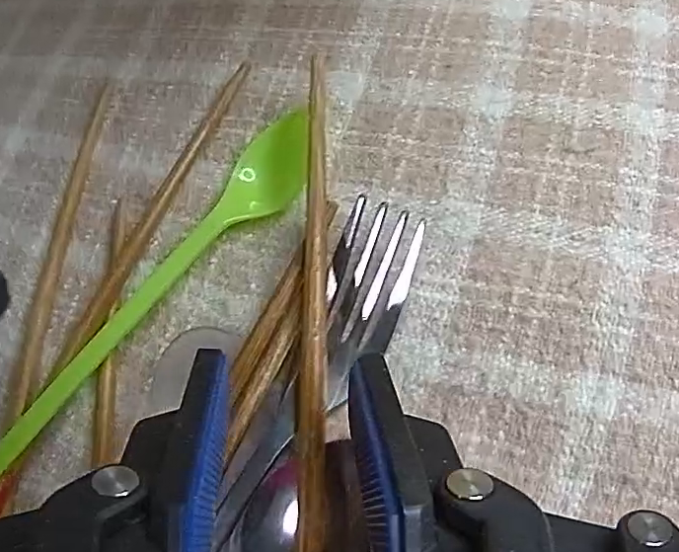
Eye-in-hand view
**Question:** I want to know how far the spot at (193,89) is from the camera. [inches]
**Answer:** It's roughly 8.3 in from the lens.

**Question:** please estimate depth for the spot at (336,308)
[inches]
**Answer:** I'd estimate 6.4 in.

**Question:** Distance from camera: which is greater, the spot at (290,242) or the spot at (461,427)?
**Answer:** The spot at (290,242) is the more distant one.

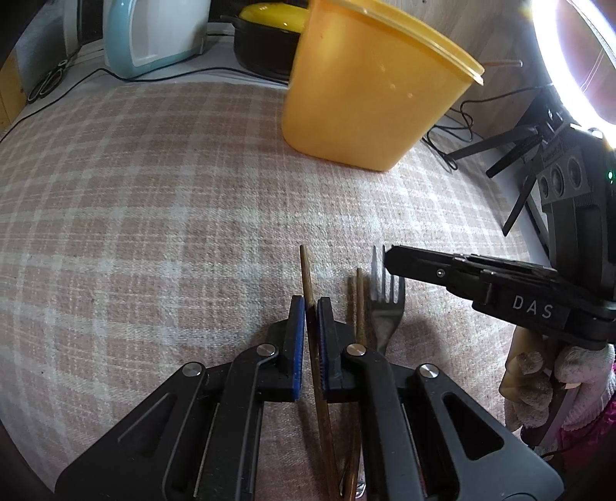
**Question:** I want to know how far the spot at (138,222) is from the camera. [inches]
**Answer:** It's roughly 5.0 in from the lens.

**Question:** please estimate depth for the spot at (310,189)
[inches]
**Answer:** I'd estimate 7.1 in.

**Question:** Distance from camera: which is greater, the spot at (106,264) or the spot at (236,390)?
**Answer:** The spot at (106,264) is the more distant one.

